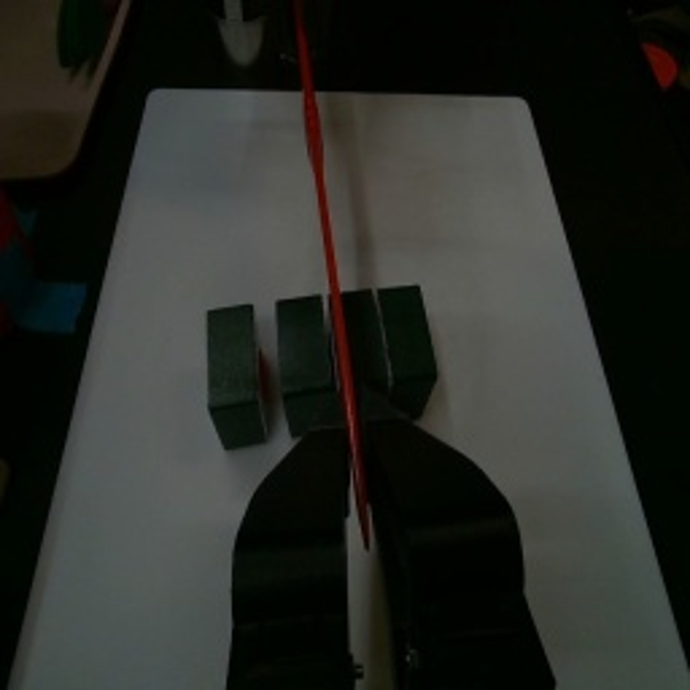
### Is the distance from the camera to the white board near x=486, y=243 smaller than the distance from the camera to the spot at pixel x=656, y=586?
no

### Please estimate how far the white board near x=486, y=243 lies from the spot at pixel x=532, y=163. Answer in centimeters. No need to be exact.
7 cm

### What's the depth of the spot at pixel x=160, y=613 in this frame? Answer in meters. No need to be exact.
0.19 m

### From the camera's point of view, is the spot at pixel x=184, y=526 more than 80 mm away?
yes

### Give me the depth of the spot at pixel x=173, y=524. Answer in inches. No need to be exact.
8 in

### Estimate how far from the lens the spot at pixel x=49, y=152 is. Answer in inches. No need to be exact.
12 in

